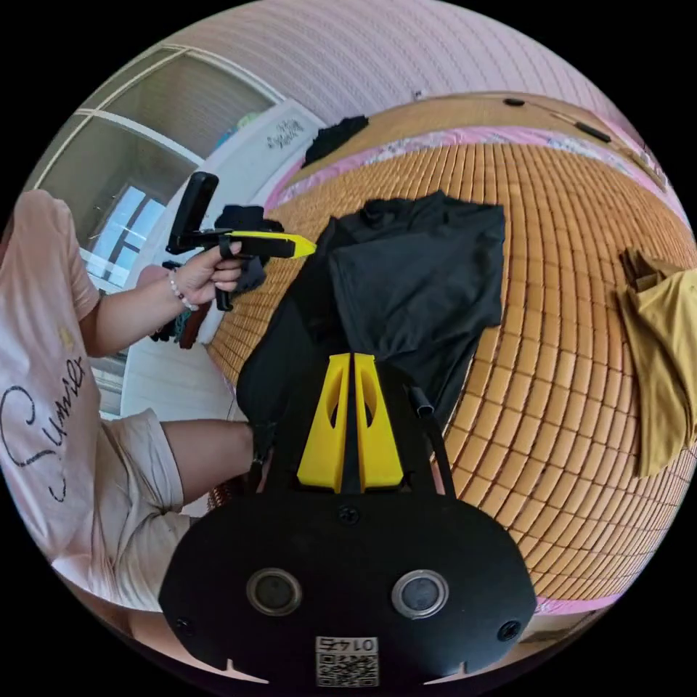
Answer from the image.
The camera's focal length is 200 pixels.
Estimate the distance between the camera and the spot at [507, 229].
[A] 21.1 cm
[B] 11.5 cm
[C] 38.7 cm
A
between the spot at [305, 208] and the spot at [484, 399] which is further from camera
[A] the spot at [484, 399]
[B] the spot at [305, 208]
B
Are the camera and the spot at [449, 327] more than 14 cm apart?
[A] No
[B] Yes
B
